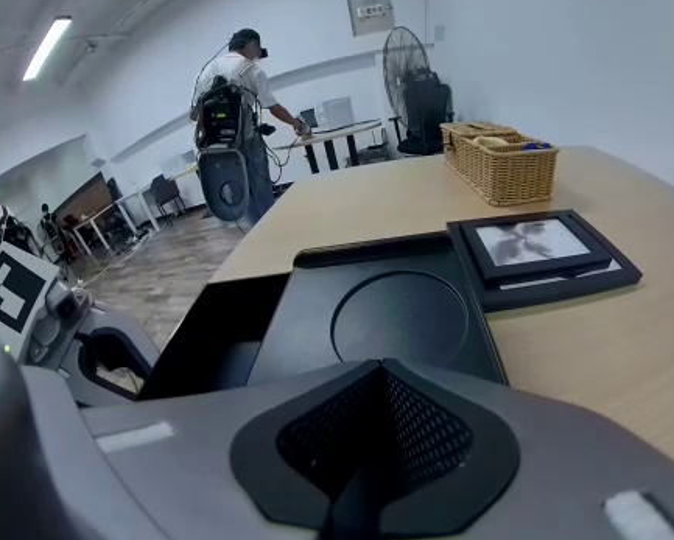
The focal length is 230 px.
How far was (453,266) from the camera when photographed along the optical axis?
0.499 feet

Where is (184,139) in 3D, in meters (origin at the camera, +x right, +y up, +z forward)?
(-2.246, 1.765, 2.869)

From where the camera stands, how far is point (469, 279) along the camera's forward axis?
13.7cm

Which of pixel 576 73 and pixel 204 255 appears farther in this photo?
pixel 204 255

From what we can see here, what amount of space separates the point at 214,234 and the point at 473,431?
120.58 inches

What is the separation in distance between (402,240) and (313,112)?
6.791 ft

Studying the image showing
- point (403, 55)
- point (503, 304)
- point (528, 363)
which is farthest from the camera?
point (403, 55)

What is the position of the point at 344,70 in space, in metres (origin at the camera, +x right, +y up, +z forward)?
(-0.008, 2.184, 2.092)

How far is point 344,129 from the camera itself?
161.5 centimetres

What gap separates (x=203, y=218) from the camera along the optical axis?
10.857ft

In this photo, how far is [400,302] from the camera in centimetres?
14.7

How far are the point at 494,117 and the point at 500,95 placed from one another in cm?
16.4

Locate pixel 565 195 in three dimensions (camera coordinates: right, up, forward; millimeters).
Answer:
(403, 128, 283)

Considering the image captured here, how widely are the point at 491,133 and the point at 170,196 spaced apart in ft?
13.459

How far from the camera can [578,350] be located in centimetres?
12.5

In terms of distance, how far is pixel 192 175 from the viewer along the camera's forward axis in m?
3.257

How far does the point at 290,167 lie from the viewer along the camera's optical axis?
9.628ft

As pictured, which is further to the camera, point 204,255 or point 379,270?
point 204,255

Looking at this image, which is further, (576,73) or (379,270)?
(576,73)

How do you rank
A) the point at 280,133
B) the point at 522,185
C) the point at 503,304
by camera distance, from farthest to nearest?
the point at 280,133
the point at 522,185
the point at 503,304

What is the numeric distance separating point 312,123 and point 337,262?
2094mm

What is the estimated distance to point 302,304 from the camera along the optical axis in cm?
17.1

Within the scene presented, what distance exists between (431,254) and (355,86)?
2862 millimetres
